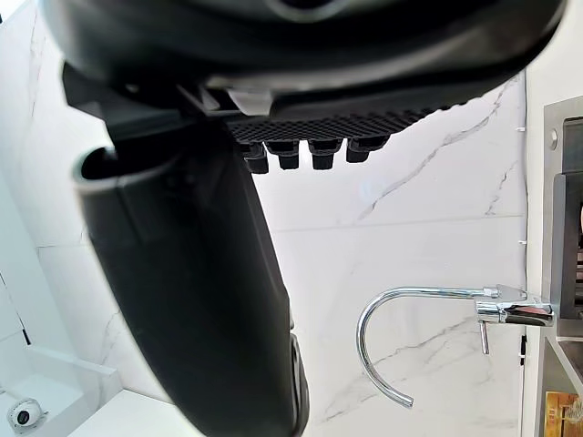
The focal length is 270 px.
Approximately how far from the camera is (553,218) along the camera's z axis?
36.2cm

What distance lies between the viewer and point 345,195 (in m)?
0.624

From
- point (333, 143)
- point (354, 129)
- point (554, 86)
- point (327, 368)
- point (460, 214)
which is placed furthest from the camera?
point (327, 368)

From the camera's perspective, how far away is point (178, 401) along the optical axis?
0.200 feet

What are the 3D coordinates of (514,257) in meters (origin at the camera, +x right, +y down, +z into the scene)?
(0.400, 0.065, 0.512)

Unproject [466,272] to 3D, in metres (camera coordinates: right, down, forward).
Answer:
(0.334, 0.100, 0.548)

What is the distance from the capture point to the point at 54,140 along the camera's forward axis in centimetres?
84.1

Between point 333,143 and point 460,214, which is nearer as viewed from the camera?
point 333,143

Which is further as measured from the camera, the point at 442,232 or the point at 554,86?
the point at 442,232

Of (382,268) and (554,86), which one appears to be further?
(382,268)

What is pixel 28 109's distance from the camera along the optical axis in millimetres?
871

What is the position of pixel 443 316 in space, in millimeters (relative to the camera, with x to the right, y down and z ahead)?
(300, 196, 573)

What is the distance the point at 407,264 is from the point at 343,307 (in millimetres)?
179

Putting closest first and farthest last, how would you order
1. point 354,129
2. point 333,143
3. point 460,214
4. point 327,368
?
1. point 354,129
2. point 333,143
3. point 460,214
4. point 327,368

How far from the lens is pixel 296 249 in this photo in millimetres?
683

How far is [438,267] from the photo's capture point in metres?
0.567

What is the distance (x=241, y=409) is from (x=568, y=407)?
1.764 ft

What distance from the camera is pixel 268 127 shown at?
8.2 cm

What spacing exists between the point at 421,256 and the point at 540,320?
220mm

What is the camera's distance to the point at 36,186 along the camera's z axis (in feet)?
3.040

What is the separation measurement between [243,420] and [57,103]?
1084 millimetres

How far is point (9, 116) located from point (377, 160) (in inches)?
48.98

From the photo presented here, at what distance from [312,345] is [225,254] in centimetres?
71.1
